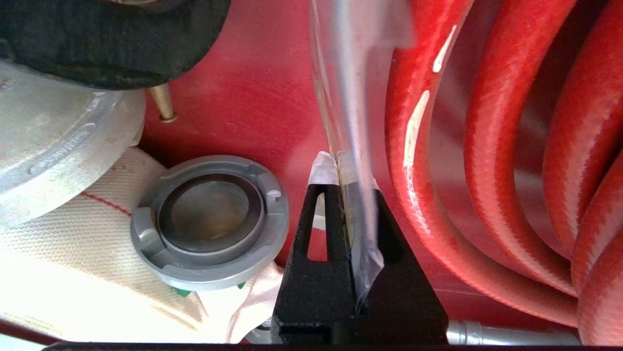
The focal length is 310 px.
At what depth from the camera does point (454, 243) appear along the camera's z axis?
0.559 ft

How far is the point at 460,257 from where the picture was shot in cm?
17.5

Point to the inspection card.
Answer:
(348, 92)

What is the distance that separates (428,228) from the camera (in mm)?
164

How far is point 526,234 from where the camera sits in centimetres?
15.5

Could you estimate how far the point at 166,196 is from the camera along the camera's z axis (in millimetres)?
220

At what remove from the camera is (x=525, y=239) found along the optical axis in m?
0.16

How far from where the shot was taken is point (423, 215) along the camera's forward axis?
16.0 cm
